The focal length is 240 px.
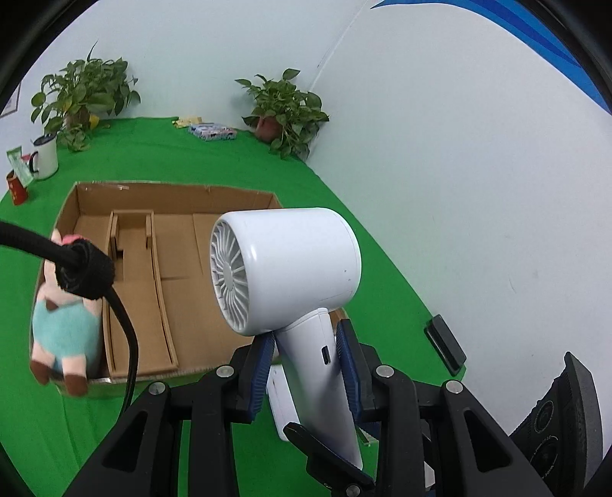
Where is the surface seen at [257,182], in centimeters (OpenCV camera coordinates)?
(-15.3, -26.2, 69.5)

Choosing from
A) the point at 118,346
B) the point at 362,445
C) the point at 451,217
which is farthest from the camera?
the point at 451,217

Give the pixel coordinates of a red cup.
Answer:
(18,187)

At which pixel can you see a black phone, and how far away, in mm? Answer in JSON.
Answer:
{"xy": [445, 343], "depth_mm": 531}

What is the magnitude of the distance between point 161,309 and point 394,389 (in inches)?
10.46

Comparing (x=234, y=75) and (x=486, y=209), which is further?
(x=234, y=75)

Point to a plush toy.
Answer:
[64, 324]

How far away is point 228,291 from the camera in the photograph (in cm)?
10.1

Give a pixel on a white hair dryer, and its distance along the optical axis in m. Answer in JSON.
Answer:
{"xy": [286, 268], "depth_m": 0.090}

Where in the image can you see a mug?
[43, 156]

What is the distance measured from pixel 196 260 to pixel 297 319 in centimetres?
34.8

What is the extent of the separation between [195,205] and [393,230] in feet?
1.944

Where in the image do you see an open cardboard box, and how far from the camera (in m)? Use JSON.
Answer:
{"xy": [168, 199], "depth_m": 0.400}

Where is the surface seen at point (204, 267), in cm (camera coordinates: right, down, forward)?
(-17.9, 0.1, 38.6)

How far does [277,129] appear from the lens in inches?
36.82

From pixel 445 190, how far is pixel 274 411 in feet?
2.238

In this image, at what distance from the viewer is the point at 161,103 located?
72.7 cm

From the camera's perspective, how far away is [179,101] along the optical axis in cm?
76.9

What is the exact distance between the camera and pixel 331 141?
0.903 meters

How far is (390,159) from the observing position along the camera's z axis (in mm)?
701

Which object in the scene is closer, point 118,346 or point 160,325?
point 118,346

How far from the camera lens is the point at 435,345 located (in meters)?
0.534

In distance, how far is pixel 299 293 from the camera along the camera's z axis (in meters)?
0.095
